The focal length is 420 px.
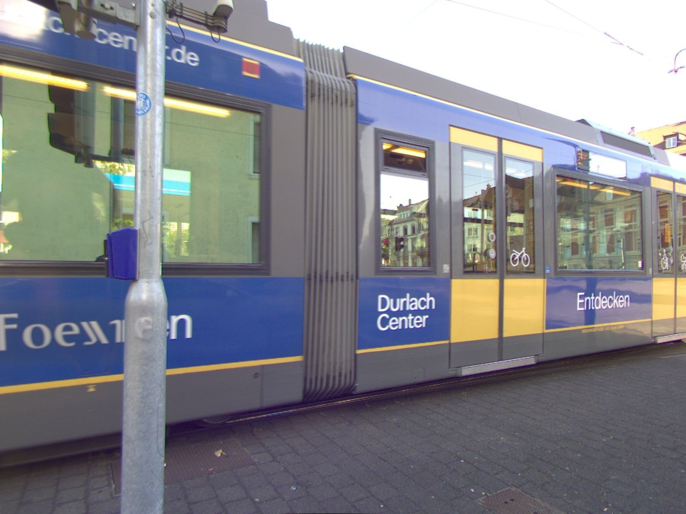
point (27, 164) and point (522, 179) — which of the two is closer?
point (27, 164)

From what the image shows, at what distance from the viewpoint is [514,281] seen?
478cm

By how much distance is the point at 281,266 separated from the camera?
3.33 meters

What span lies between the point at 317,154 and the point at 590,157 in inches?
163

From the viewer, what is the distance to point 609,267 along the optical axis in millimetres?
6006

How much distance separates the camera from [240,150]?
310 cm

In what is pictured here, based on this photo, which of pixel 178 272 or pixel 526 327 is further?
pixel 526 327

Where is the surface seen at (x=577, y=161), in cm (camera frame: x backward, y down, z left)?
(-556, -119, -303)

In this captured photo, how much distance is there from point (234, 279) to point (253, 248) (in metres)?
0.29

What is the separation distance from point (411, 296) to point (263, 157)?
179 cm

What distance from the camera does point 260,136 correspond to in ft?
10.7

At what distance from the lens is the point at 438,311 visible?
4139mm

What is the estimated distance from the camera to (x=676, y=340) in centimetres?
808

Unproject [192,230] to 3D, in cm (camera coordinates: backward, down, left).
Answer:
(-294, -18, 106)

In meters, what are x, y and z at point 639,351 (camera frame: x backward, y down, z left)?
(-7.01, 1.47, -4.83)

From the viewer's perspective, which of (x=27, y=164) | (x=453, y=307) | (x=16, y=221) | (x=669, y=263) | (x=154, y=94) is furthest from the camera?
(x=669, y=263)

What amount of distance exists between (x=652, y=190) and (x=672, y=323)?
2.06 meters

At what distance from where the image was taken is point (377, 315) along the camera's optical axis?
3712 millimetres

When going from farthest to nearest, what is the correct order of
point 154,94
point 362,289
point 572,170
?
1. point 572,170
2. point 362,289
3. point 154,94

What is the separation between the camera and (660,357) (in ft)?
21.4

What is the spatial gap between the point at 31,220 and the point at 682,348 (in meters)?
9.26

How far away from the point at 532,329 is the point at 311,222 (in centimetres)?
306

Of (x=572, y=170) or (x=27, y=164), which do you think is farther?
(x=572, y=170)
